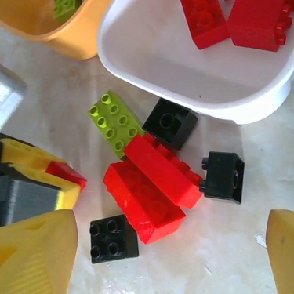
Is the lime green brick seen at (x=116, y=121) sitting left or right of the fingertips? left
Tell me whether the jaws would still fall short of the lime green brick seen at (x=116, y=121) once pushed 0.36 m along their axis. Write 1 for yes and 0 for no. 0
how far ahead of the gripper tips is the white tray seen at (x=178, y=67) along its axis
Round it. ~0.21 m
